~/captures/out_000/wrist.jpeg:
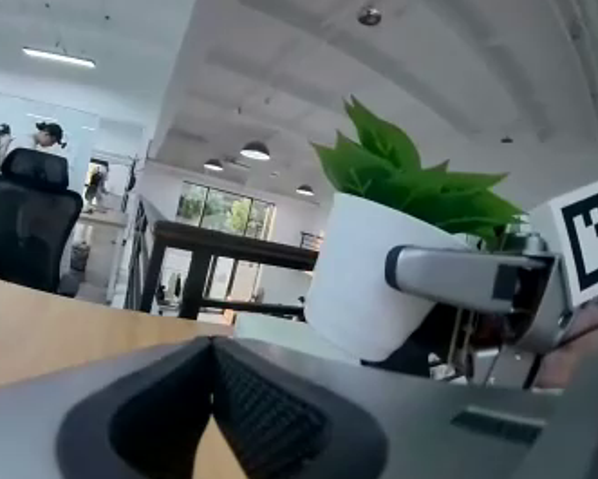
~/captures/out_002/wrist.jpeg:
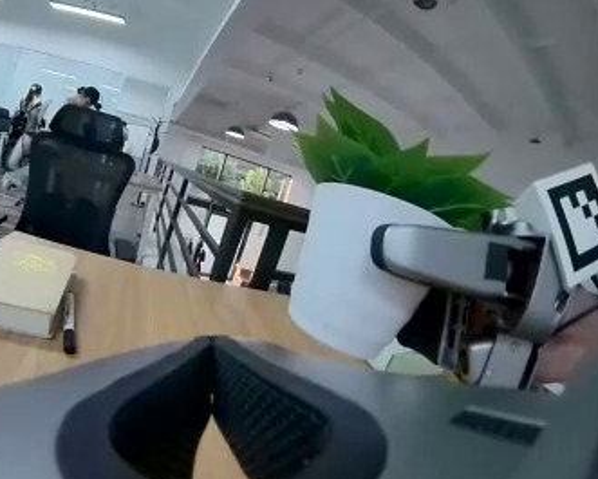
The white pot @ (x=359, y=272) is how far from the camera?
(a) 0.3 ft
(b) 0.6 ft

(b)

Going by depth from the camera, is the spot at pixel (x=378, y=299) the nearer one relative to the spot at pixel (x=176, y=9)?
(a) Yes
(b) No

(a)

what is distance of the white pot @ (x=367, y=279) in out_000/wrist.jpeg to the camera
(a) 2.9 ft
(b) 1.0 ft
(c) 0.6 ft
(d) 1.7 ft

(c)

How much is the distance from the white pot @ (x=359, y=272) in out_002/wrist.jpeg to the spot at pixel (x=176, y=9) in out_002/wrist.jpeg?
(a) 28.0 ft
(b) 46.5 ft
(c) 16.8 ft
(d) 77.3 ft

(c)

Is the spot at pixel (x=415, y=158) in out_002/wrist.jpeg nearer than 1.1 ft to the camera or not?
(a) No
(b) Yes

(b)

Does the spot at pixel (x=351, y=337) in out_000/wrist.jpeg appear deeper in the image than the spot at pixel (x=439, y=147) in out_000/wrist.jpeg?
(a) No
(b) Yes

(a)

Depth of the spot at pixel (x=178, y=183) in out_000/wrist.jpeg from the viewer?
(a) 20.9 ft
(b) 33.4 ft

(a)

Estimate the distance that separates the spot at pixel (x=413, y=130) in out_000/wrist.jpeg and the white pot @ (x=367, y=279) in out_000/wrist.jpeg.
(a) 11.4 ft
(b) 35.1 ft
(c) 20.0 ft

(c)

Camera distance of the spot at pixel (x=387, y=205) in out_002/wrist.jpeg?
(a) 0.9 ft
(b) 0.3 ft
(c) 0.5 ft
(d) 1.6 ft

(c)

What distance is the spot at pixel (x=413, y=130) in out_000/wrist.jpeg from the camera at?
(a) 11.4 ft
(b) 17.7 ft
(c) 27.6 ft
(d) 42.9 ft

(b)

